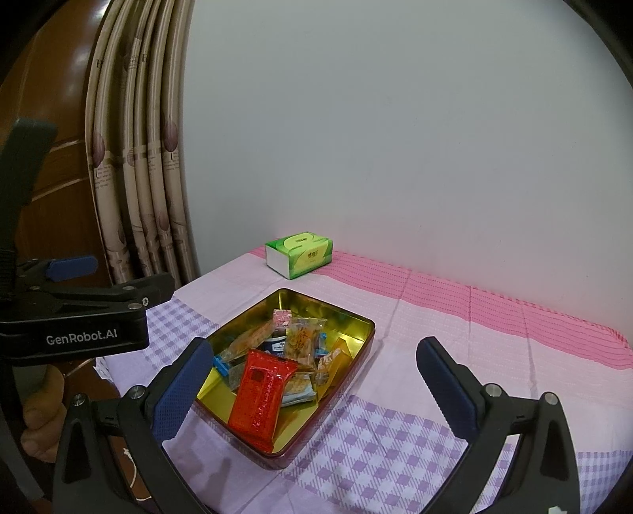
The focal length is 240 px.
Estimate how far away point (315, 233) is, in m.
0.690
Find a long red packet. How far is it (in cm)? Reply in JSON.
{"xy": [253, 416], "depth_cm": 22.3}
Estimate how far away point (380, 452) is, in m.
0.204
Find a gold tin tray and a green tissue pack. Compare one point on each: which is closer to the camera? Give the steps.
Gold tin tray: pixel (341, 320), depth ≈ 37.1 cm
Green tissue pack: pixel (293, 256), depth ≈ 51.3 cm
Depths: 37.1 < 51.3
Closer to the camera: gold tin tray
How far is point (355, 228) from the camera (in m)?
0.624
